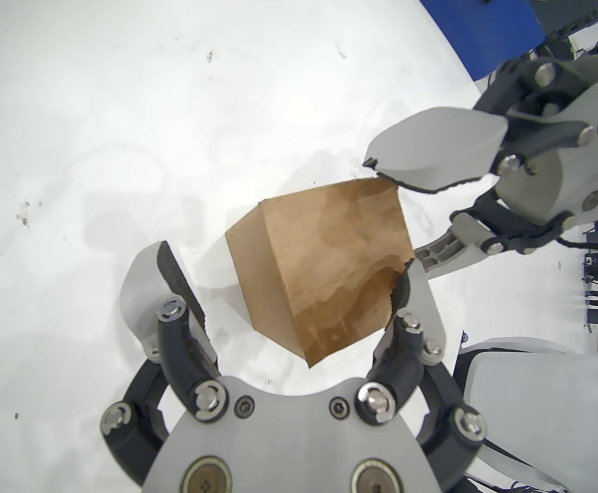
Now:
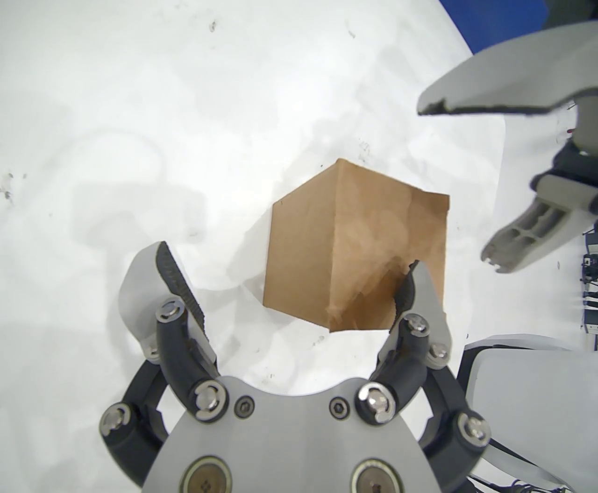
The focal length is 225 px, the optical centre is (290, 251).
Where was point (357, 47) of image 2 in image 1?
[346, 66]
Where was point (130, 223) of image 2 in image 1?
[134, 232]
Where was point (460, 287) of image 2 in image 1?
[452, 291]
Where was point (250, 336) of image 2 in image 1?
[245, 338]
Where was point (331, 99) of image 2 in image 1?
[322, 115]
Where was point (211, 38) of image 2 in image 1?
[209, 65]
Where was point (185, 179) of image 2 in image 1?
[185, 190]
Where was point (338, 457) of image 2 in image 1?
on the gripper
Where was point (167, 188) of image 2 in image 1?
[168, 199]
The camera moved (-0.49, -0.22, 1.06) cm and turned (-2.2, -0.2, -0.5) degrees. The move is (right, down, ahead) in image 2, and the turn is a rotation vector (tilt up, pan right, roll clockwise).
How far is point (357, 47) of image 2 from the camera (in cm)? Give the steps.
Match in image 1: (346, 66)
Lens distortion: too large to triangulate
Estimated depth: about 23.6 cm
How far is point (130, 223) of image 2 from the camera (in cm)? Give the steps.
Match in image 1: (134, 232)
Lens distortion: small
With the camera's turn undone = (134, 232) rotated by (2.2, 0.2, 0.5) degrees = (135, 222)
Shift in x = 135 - 130 = 5 px, too small to triangulate
Estimated depth: about 13.1 cm
